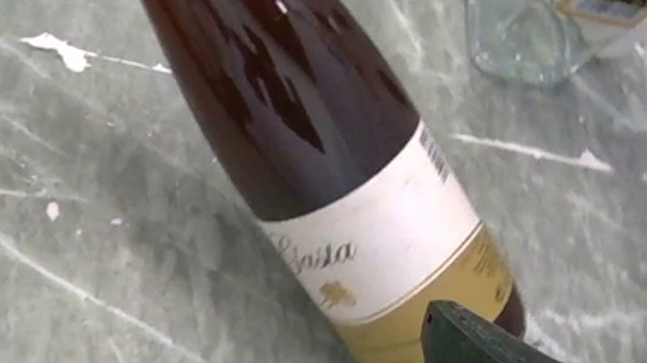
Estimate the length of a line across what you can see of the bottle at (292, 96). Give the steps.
Physical size ≈ 6.7 cm
Opposite edges: (212, 147), (374, 46)
Size in pixels = √((374 - 212)² + (147 - 46)²) = 191 px
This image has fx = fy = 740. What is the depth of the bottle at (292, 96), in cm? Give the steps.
Depth = focal length × physical size / size in pixels = 740 × 6.7 / 191 = 26.0 cm
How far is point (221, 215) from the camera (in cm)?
35.5
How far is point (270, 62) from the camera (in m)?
0.24
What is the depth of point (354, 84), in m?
0.25
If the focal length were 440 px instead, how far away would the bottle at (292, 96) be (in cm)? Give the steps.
Depth = focal length × physical size / size in pixels = 440 × 6.7 / 191 = 15.4 cm
